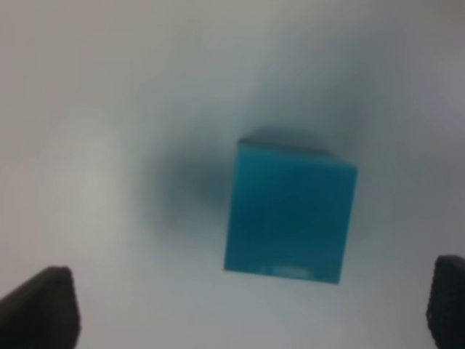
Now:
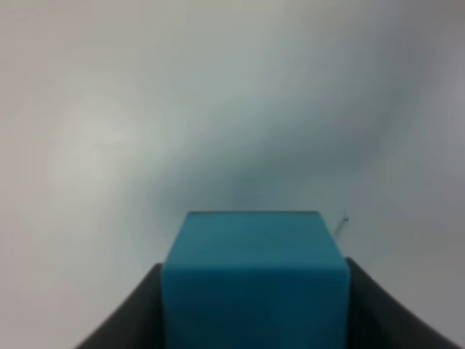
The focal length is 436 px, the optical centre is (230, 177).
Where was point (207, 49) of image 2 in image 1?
[151, 52]
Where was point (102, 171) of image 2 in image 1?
[87, 184]
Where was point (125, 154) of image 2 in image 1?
[103, 164]
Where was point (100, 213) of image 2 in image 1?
[94, 222]
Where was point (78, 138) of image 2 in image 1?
[58, 160]
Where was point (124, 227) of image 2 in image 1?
[118, 230]
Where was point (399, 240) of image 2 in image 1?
[371, 181]
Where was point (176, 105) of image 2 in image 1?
[137, 108]
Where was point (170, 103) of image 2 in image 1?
[131, 108]
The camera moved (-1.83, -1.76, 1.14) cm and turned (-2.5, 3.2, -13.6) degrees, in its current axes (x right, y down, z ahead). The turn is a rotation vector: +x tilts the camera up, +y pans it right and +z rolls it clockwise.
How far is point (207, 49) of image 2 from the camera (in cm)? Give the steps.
Match in image 1: (151, 52)
Lens distortion: small
With the camera's turn undone = (151, 52) rotated by (2.5, -3.2, 13.6) degrees = (159, 11)
Shift in x = 159 − 207 = -48 px
Pixels from centre = 159 − 230 = -71 px
Depth = (focal length × move right − pixels from centre × move ahead) / shift = (436 × (-1.83) − (-71) × 1.14) / (-48) = (-797.88 − (-80.94)) / (-48) = -716.94 / (-48) = 14.9 cm
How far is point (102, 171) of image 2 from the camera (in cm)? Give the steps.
Match in image 1: (87, 184)
Lens distortion: small
With the camera's turn undone = (87, 184) rotated by (2.5, -3.2, 13.6) degrees = (64, 128)
Shift in y = 128 − 171 = -43 px
Pixels from centre = 128 − 177 = -49 px
Depth = (focal length × move down − pixels from centre × move ahead) / shift = (436 × (-1.76) − (-49) × 1.14) / (-43) = (-767.36 − (-55.86)) / (-43) = -711.5 / (-43) = 16.5 cm
